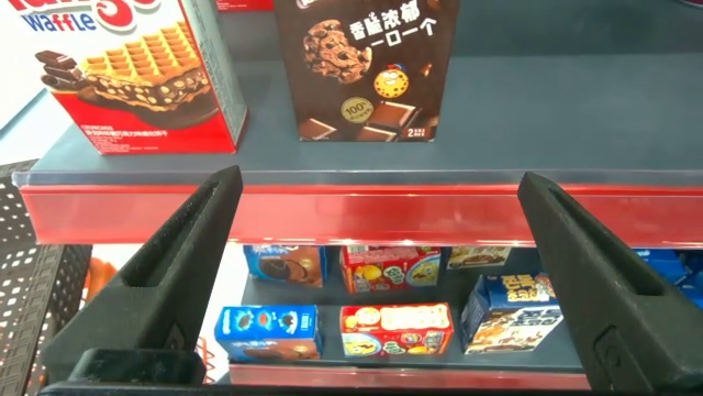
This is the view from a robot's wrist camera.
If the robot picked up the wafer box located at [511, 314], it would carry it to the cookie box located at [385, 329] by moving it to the left in the frame.
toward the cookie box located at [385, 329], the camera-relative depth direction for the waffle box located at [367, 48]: farther
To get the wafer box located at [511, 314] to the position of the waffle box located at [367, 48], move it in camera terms 18.7 cm left, 21.5 cm up and 24.9 cm back.
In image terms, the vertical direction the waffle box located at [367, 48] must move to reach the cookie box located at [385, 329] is down.
